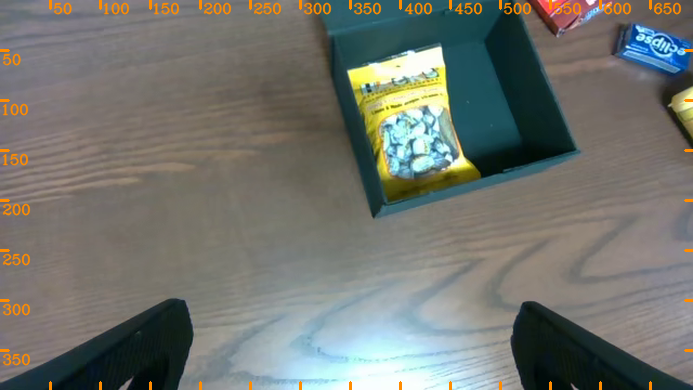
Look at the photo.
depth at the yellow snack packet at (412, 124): 0.38 m
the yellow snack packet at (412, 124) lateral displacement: right: 0.07 m
